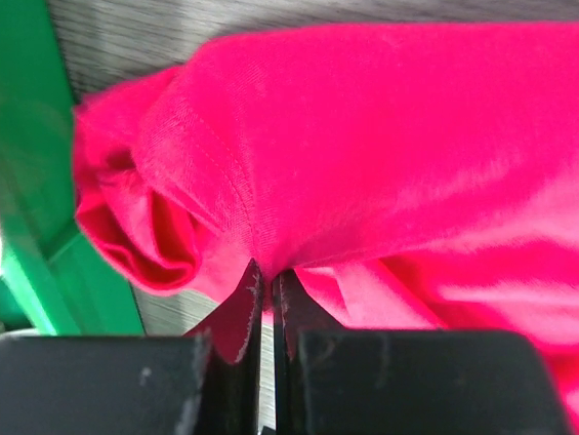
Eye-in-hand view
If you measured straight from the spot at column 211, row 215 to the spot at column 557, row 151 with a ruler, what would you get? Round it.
11 centimeters or so.

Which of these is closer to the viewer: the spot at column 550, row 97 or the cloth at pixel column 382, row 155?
The closer one is the spot at column 550, row 97.

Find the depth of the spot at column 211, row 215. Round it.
About 15 centimeters.

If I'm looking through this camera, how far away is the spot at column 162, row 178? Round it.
Its depth is about 14 centimeters.

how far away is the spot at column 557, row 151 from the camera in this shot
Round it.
The camera is 11 centimeters from the spot at column 557, row 151.

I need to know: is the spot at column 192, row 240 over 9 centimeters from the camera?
Yes

